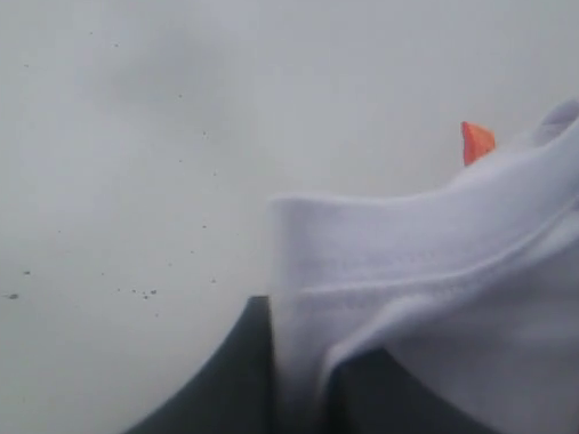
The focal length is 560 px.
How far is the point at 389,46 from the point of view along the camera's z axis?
26.61 inches

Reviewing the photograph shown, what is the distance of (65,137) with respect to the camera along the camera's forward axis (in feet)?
1.81

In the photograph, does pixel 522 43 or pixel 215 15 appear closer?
pixel 215 15

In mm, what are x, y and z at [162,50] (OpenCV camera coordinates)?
(-127, -167, 564)

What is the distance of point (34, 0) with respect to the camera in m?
0.50

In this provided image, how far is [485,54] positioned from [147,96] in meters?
0.45

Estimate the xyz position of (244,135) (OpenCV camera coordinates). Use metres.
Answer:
(-0.050, -0.093, 0.634)

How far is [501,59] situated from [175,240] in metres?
0.49

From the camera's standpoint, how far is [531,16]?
2.440 feet

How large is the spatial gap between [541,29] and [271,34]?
1.292ft

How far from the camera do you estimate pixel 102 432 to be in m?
0.69

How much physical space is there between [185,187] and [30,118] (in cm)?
16.9

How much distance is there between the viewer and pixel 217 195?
0.65m

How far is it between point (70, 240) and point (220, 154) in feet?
0.60

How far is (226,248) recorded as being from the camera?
0.67 metres

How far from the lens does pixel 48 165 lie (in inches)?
21.77

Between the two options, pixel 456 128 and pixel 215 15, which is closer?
pixel 215 15

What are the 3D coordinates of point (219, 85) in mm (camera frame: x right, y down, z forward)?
(-75, -142, 602)

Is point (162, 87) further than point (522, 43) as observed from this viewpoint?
No

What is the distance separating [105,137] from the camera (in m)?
0.57

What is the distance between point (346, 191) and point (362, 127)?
85mm
